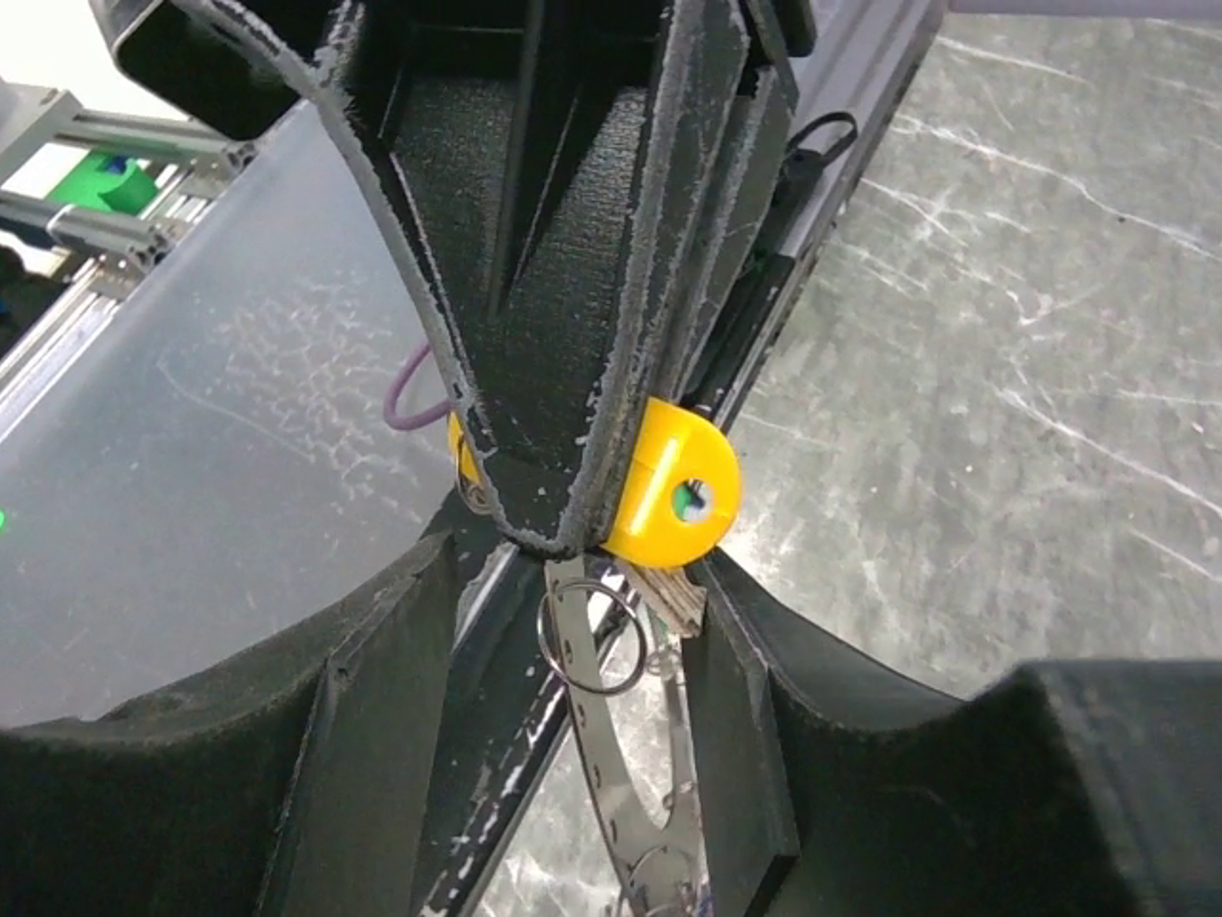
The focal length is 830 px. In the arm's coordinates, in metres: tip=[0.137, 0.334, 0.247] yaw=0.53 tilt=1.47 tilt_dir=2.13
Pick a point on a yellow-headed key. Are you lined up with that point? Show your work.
Yellow-headed key: at (673, 490)
Going straight down, the gripper lands at: (567, 558)
Offset right in the picture ≈ 0.025 m
Offset up in the picture ≈ -0.008 m, ignoring height (the point only appears above the landing spot because of the viewpoint)
Picture right, in the arm's axes = (cos(yaw), sin(yaw)) = (cos(0.53), sin(0.53)) = (0.863, 0.506)
Picture up, in the arm's axes = (-sin(yaw), cos(yaw)) = (-0.506, 0.863)
Move = offset right * picture right + offset up * picture up = 0.025 * (0.863, 0.506) + (-0.008) * (-0.506, 0.863) = (0.026, 0.006) m
Goal = tip + move = (0.137, 0.334) + (0.026, 0.006) = (0.163, 0.340) m
Length of the move = sqrt(0.026^2 + 0.006^2) = 0.027 m
Lined up (within 0.02 m)? 0.027 >= 0.02, so no
